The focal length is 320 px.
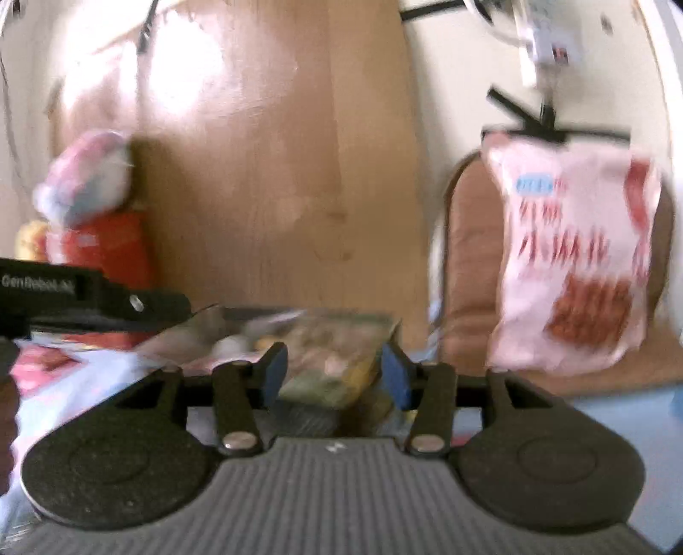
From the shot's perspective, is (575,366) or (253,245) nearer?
(575,366)

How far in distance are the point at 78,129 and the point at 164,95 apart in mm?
252

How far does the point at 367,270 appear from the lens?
0.39 metres

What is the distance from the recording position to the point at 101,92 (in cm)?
38.6

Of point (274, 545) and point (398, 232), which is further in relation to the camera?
point (398, 232)

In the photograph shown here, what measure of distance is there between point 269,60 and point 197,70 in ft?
0.37

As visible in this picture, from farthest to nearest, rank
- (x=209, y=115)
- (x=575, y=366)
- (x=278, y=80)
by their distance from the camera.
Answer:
(x=209, y=115)
(x=278, y=80)
(x=575, y=366)

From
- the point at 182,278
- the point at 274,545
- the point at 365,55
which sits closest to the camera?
the point at 274,545

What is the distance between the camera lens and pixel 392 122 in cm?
31.0

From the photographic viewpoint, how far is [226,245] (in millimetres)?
416

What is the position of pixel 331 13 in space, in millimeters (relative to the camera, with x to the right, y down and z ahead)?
(-3, -311, 283)

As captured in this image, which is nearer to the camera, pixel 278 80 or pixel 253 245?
pixel 278 80

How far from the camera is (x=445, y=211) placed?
1.131 ft

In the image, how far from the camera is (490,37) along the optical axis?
265 millimetres

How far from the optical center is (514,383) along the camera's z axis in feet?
0.25

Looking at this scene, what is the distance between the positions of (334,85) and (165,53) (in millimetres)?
287

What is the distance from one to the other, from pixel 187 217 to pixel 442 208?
341mm

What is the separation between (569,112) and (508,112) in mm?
88

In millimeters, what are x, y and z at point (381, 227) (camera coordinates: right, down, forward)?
(55, -56, 363)

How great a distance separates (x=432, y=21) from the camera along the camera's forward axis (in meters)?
0.28

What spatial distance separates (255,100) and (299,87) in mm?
59

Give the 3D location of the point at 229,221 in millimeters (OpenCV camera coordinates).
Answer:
(-139, -72, 403)

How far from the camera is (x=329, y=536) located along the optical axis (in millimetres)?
34
